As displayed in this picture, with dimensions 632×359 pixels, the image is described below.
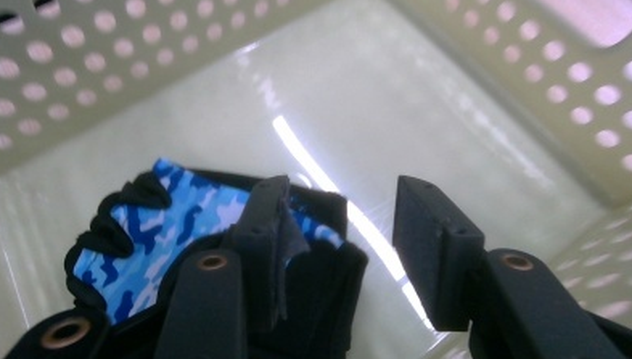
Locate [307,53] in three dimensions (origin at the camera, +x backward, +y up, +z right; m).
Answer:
(-0.209, 0.075, -0.005)

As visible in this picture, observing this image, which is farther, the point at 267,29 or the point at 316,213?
the point at 267,29

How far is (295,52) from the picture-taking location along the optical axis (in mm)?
210

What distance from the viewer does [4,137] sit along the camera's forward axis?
16.7 cm

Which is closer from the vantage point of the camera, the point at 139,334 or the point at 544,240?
the point at 139,334

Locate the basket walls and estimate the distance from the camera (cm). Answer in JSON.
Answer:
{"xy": [131, 84], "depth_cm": 18.7}

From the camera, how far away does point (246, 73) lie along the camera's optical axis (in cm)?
20.5

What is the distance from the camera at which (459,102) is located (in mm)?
196

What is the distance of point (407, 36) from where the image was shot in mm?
213

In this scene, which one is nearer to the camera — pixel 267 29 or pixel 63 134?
pixel 63 134

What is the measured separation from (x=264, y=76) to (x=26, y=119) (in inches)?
4.77

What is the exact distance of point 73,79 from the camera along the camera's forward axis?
0.545 feet

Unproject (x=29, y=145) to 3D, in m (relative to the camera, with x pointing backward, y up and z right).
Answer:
(-0.178, 0.018, -0.149)

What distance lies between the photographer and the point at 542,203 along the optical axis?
0.568 ft

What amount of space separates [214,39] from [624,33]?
0.620 feet

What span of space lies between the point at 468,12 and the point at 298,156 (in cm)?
12.1

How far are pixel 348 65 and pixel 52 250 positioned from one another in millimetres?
184

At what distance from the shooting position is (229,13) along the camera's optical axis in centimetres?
18.9

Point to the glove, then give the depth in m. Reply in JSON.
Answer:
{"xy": [169, 221], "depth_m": 0.151}
